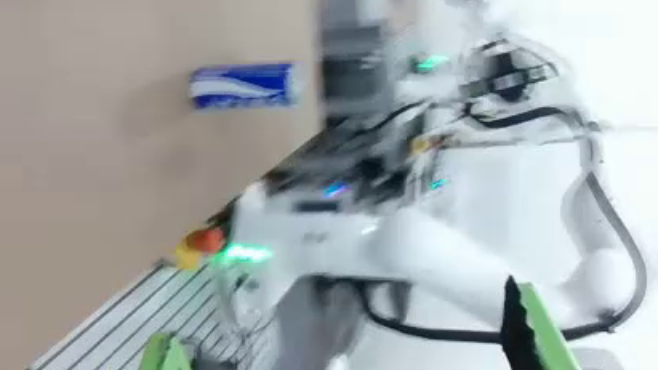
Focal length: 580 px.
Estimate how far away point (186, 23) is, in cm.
67.2
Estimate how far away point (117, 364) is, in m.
0.751
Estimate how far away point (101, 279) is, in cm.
53.6
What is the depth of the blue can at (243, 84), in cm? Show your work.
Actual span ≈ 4.8 cm
Endpoints: (243, 65), (244, 105)
Span in the image = √((244 − 243)² + (105 − 65)²) = 40 px
Depth = focal length × actual span / span in the image = 580 × 4.8 / 40 = 69.6 cm
